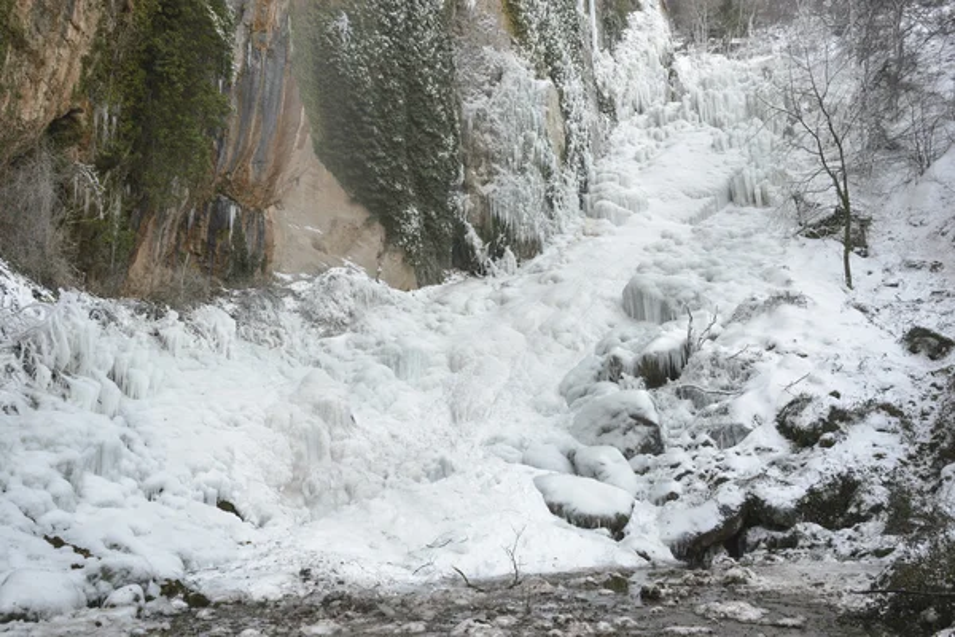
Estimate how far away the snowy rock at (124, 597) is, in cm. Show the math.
Opposite edges: (103, 602), (145, 596)
Physical size ≈ 32.9 cm
Apparent size = √((145 − 103)² + (602 − 596)²) = 42 px
Focal length ≈ 750 px
Depth = focal length × physical size / apparent size = 750 × 32.9 / 42 = 587.5 cm
